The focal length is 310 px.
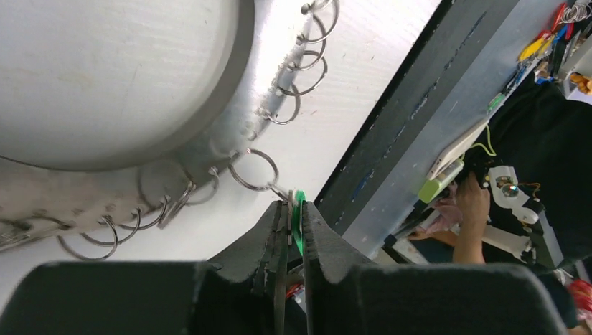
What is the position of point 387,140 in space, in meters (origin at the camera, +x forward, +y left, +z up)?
(0.303, -0.089, 0.027)

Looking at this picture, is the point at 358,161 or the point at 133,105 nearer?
the point at 133,105

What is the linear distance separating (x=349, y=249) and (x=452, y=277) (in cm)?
5.6

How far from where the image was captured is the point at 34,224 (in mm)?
106

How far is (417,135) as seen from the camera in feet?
1.204

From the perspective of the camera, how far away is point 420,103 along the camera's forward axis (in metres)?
0.295

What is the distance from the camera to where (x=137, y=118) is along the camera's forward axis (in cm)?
10.7

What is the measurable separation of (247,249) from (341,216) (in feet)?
0.952

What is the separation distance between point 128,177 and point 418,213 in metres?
0.851

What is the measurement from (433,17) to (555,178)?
31.34 inches

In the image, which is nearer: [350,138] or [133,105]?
[133,105]

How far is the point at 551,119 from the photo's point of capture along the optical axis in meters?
0.791

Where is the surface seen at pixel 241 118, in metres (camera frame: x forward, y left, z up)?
(0.142, 0.025, 0.022)

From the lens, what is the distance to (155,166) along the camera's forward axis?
126 millimetres

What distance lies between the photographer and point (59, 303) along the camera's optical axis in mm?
31

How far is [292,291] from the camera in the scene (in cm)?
39.9

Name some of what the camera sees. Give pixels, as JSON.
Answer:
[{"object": "keyring", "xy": [292, 67]}, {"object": "key", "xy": [298, 218]}]

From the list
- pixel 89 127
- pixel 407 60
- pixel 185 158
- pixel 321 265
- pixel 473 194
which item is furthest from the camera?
pixel 473 194
